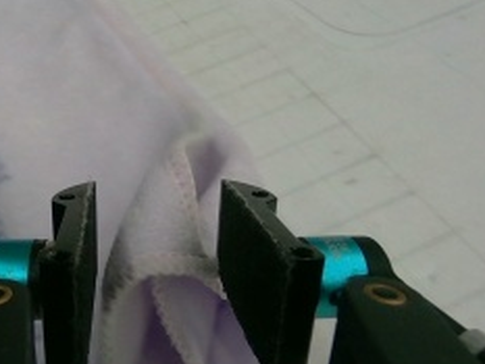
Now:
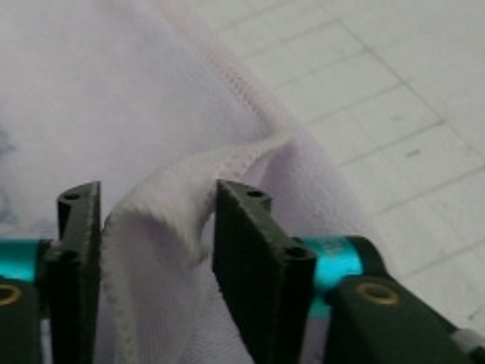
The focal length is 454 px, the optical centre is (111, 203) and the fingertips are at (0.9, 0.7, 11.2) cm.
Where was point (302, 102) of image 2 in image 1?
[259, 138]
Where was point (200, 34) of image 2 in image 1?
[171, 78]
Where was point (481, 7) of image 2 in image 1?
[406, 60]
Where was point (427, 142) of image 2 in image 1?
[362, 172]
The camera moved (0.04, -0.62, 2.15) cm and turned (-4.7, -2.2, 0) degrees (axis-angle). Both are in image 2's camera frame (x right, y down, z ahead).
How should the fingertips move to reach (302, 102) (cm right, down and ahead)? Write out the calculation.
Same point in image 1: (259, 138)
Lens distortion: small
With the camera's turn undone = (259, 138) rotated by (4.7, 2.2, 0) degrees = (281, 98)
Disparity in x = 281 - 302 = -21 px
Pixels from centre = 281 - 111 = 170 px
Depth = (focal length × move right - pixels from centre × move ahead) / disparity = (454 × 0.04 - 170 × 2.15) / (-21) = (18.16 - 365.5) / (-21) = -347.34 / (-21) = 16.5 cm
Right of the camera = (x - centre x) × depth / focal length = (302 - 111) × 16.5 / 454 = 6.9 cm
Down from the camera = (y - centre y) × depth / focal length = (102 - 203) × 16.5 / 454 = -3.7 cm
From the fingertips = (right, down, depth) - fingertips = (6.9, -3.7, 16.5) - (0.9, 0.7, 11.2) = (6.0, -4.4, 5.3) cm
Would closing now pinch that exact spot? no
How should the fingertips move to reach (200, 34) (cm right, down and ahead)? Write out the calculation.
Same point in image 1: (171, 78)
Lens distortion: small
With the camera's turn undone = (171, 78) rotated by (4.7, 2.2, 0) degrees = (191, 36)
Disparity in x = 191 - 200 = -9 px, too small to triangulate
Estimated depth ≈ 18.0 cm
Right of the camera = (x - centre x) × depth / focal length = (200 - 111) × 18.0 / 454 = 3.5 cm
Down from the camera = (y - centre y) × depth / focal length = (34 - 203) × 18.0 / 454 = -6.7 cm
From the fingertips = (right, down, depth) - fingertips = (3.5, -6.7, 18.0) - (0.9, 0.7, 11.2) = (2.6, -7.4, 6.8) cm
Would closing now pinch that exact spot? no
